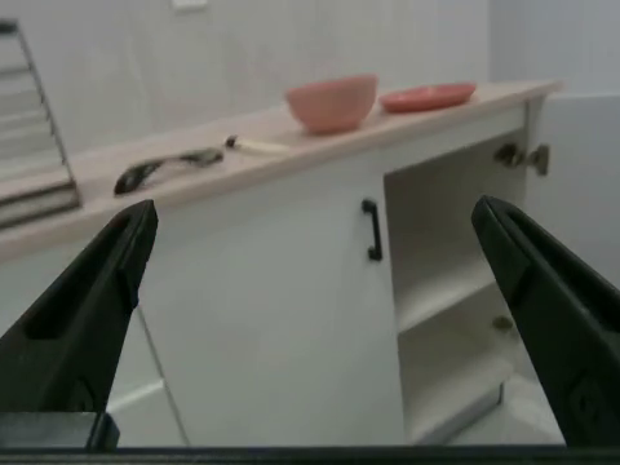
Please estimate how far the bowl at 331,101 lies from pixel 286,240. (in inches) Roughly 8.5 in in a straight line.
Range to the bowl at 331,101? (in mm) About 624 mm from the camera.
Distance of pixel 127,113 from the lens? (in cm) 98.2 cm, roughly.
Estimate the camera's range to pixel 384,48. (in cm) Its depth is about 134.6 cm.
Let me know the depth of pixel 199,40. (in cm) 103.4 cm or so.
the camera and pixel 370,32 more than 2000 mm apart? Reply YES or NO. NO
